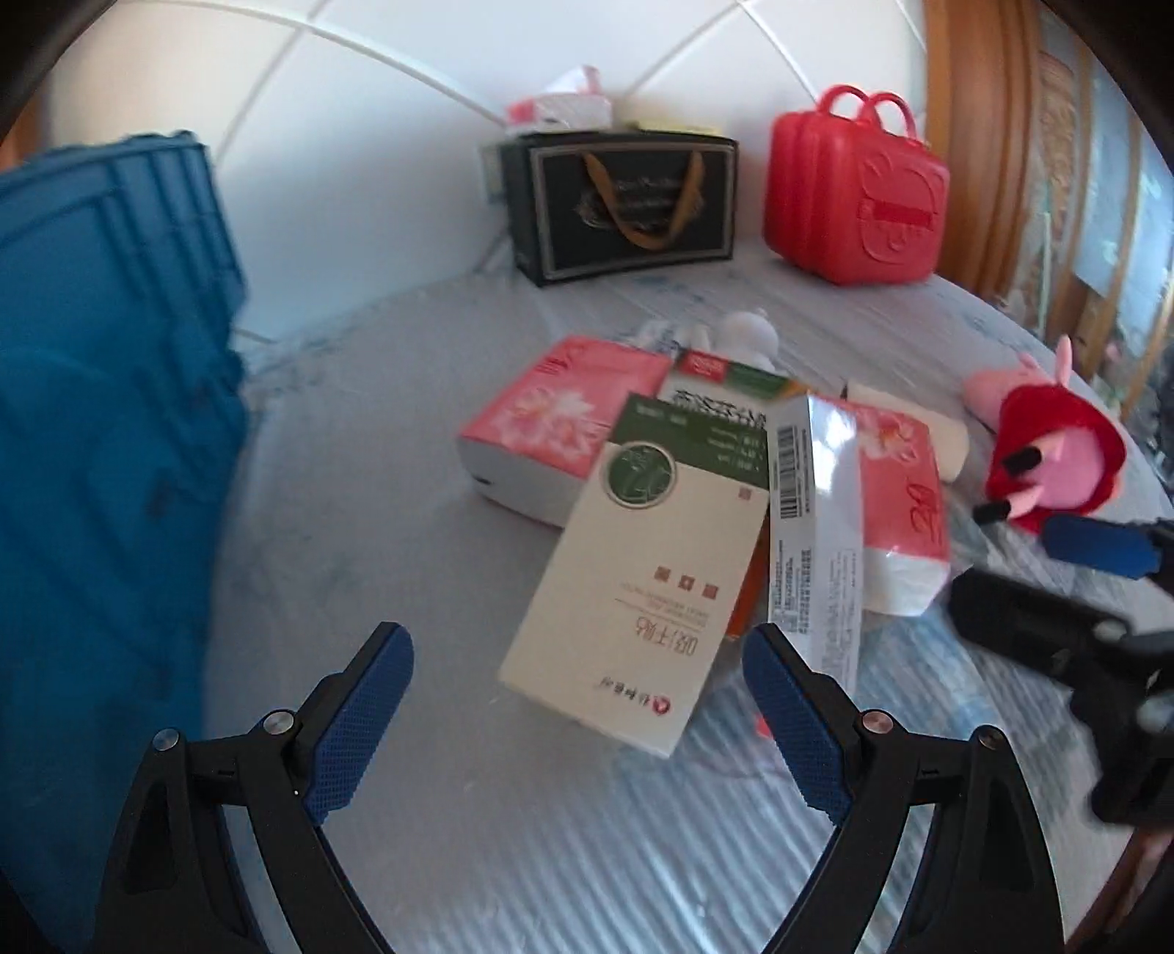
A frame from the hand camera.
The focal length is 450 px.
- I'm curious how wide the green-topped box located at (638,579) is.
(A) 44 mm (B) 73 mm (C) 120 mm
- B
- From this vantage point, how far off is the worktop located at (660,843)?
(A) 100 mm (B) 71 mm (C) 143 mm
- C
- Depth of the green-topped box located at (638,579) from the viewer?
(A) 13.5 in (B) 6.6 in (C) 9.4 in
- B
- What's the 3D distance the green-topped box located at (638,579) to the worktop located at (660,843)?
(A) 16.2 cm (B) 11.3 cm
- B
